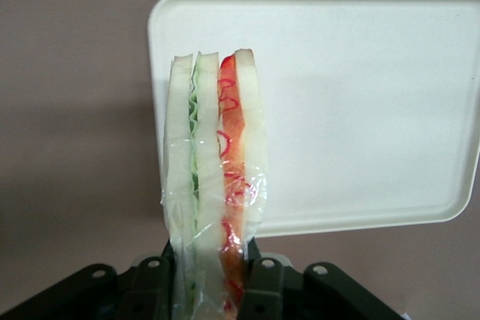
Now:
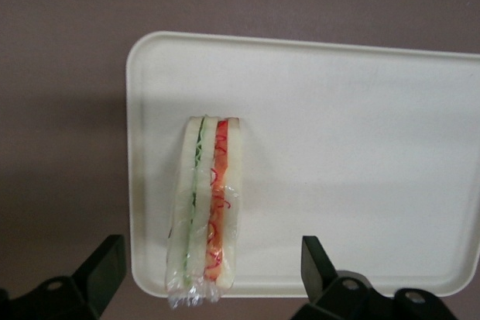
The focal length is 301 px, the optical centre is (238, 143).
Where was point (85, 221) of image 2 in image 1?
[119, 178]
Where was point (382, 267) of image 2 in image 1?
[388, 200]
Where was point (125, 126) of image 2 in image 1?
[149, 85]
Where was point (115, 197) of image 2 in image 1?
[145, 153]
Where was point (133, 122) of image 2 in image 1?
[157, 81]
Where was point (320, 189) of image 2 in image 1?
[330, 131]
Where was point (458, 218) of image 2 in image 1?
[453, 149]
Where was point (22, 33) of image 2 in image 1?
[48, 4]
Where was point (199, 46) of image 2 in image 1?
[212, 4]
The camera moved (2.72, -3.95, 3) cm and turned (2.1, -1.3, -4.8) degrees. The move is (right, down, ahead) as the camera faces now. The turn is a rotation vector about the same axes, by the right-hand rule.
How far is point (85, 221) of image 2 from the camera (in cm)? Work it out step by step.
In image 1: (119, 178)
Lens distortion: small
Without the rotation = (119, 178) rotated by (-2.1, 1.3, 4.8) degrees = (123, 179)
Parallax in y = 179 - 221 = -42 px
Pixels from centre = 179 - 143 = 36 px
Depth = (focal length * move down - pixels from centre * move ahead) / parallax = (301 * (-3.95) - 36 * 3) / (-42) = (-1188.95 - 108) / (-42) = -1296.95 / (-42) = 30.9 cm
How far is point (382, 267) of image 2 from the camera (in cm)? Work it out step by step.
In image 1: (388, 200)
Lens distortion: small
Without the rotation = (388, 200) rotated by (-2.1, 1.3, 4.8) degrees = (392, 225)
Parallax in y = 225 - 267 = -42 px
Pixels from centre = 225 - 143 = 82 px
Depth = (focal length * move down - pixels from centre * move ahead) / parallax = (301 * (-3.95) - 82 * 3) / (-42) = (-1188.95 - 246) / (-42) = -1434.95 / (-42) = 34.2 cm
